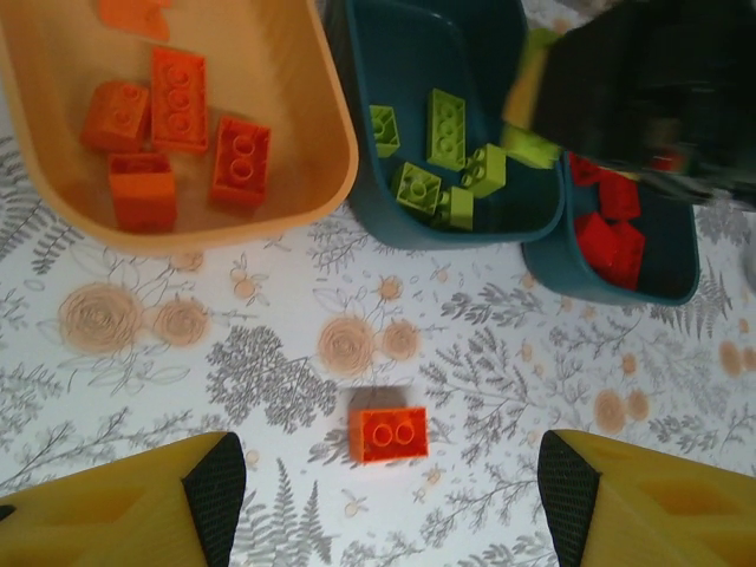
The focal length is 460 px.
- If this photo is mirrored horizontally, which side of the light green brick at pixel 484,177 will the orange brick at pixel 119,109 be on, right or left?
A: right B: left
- A
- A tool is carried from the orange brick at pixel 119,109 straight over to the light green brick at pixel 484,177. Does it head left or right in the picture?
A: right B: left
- A
